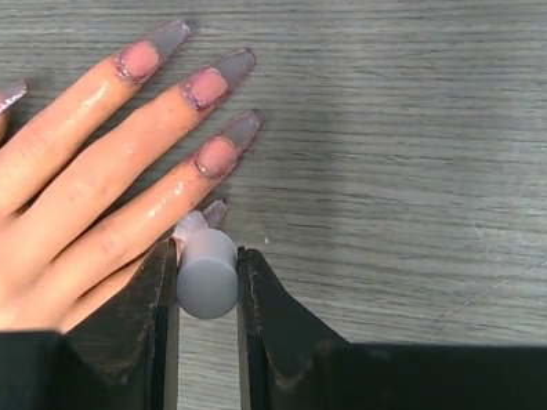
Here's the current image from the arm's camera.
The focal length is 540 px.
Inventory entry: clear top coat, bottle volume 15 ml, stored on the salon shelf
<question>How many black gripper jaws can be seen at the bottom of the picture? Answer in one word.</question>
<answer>Two</answer>
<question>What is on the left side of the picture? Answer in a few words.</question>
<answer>A hand with long nails</answer>
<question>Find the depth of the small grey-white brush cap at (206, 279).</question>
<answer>0.126 meters</answer>
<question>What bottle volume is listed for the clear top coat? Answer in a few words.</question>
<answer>15 ml</answer>
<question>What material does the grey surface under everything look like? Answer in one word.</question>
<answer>Wood</answer>
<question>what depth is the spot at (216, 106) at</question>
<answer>0.166 meters</answer>
